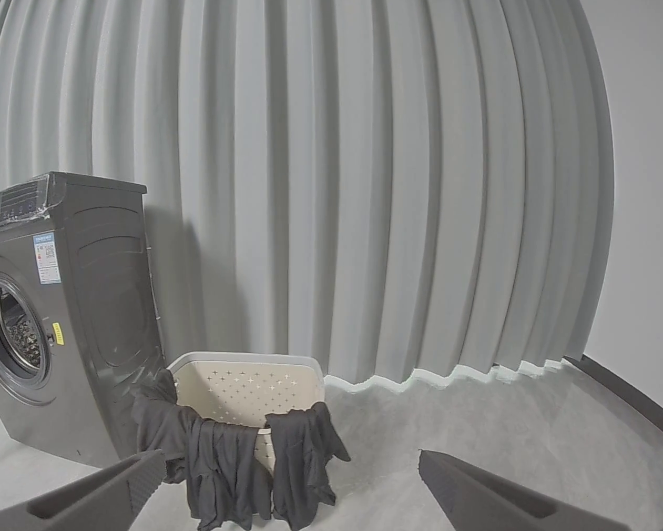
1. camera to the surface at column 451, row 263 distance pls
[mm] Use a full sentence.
From where the picture was taken, the surface at column 451, row 263 is about 1137 mm away.
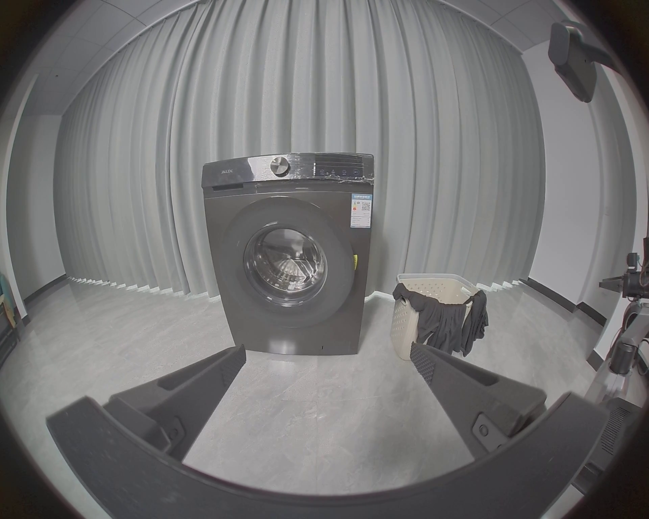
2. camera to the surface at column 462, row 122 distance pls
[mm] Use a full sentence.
From where the picture was taken, the surface at column 462, row 122 is about 888 mm away.
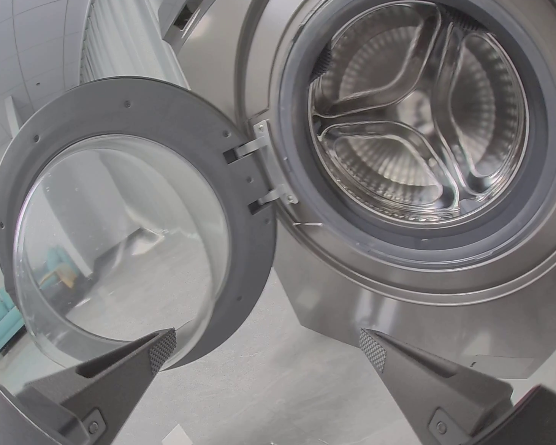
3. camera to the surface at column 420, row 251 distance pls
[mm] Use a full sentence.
From where the picture was taken, the surface at column 420, row 251 is about 224 mm away.
